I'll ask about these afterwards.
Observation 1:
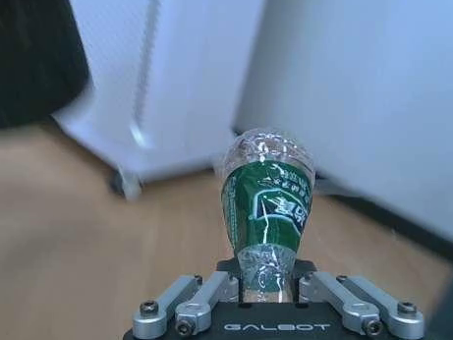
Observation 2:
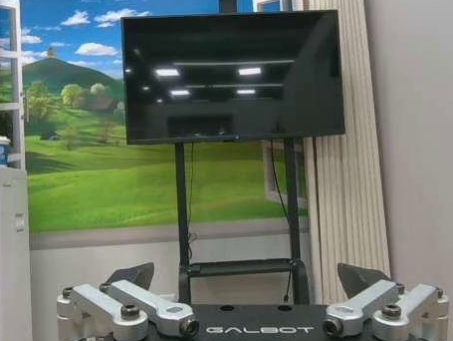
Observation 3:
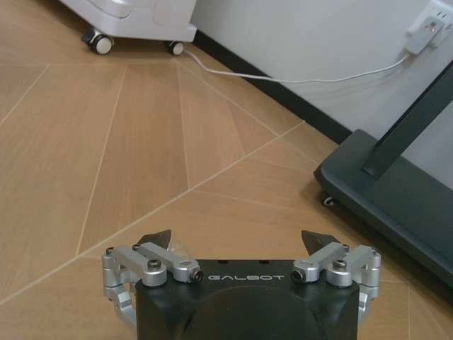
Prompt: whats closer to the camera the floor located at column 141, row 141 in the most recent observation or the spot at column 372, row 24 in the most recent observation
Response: floor located at column 141, row 141 in the most recent observation

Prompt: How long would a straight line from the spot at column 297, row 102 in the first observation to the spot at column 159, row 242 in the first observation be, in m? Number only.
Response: 0.51

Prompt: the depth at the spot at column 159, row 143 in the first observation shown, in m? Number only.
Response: 0.71

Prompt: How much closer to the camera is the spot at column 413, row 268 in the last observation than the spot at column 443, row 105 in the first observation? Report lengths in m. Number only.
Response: 0.20

